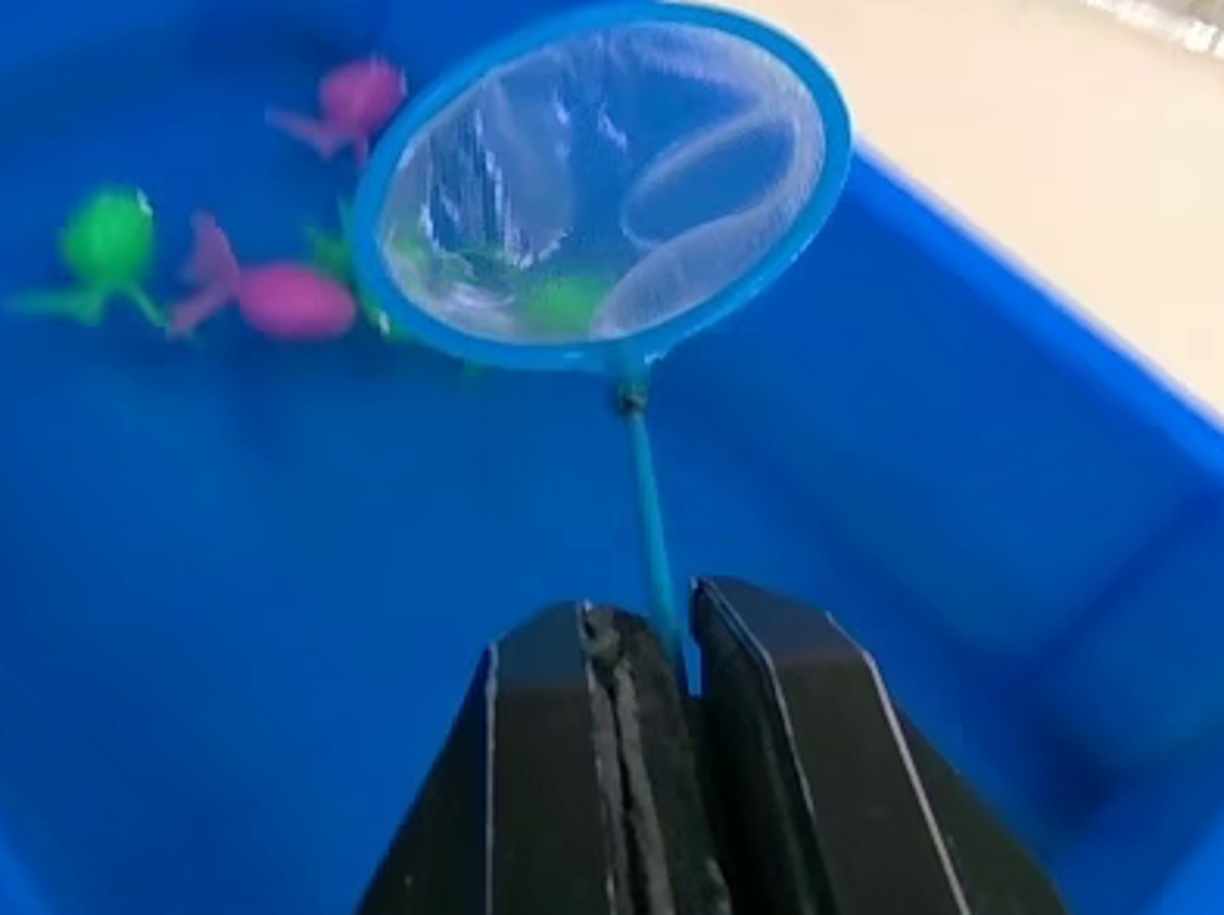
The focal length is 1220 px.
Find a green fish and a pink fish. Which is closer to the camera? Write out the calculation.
Green fish: pixel (110, 234), depth ~ 24.8 cm
Pink fish: pixel (359, 94), depth ~ 29.2 cm
Depths: 24.8 < 29.2
Answer: green fish
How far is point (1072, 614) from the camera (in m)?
0.237
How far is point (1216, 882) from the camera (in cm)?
16.5
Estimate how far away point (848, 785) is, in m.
0.065
